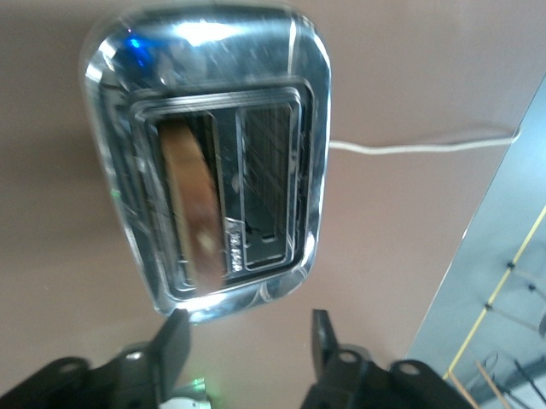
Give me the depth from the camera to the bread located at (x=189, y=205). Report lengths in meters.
0.201 m
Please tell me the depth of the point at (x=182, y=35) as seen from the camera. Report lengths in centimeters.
17.4 cm
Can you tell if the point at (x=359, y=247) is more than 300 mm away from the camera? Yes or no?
yes
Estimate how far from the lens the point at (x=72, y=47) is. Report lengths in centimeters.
30.6 cm
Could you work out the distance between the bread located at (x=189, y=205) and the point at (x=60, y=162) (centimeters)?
23.9 cm
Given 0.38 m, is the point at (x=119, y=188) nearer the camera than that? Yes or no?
yes
